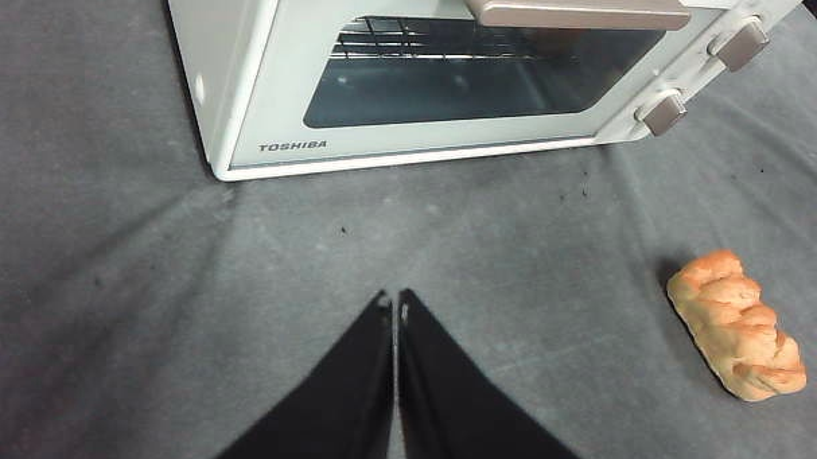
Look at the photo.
Relative to my fingertips, how far to the side is the handle near (501, 0)?
A) right: 4 cm
B) left: 4 cm
A

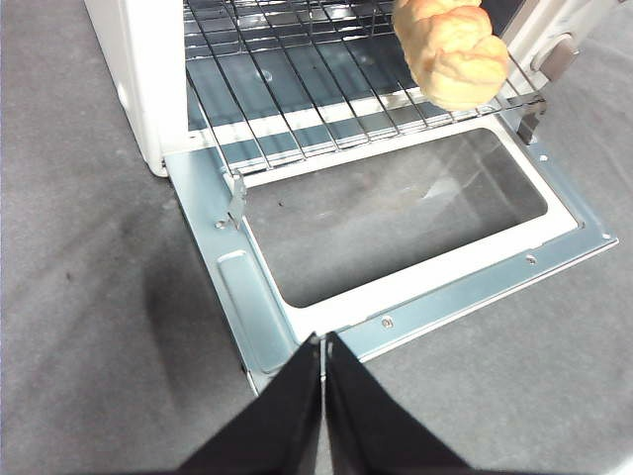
Relative to my fingertips, how far to the side is the lumpy golden bread?
A) right: 8 cm
B) left: 8 cm
A

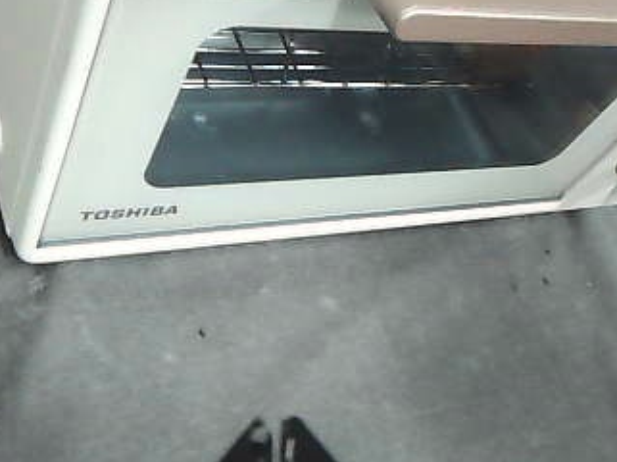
Relative to my fingertips, how far to the side is the handle near (427, 4)?
A) right: 4 cm
B) left: 4 cm
A

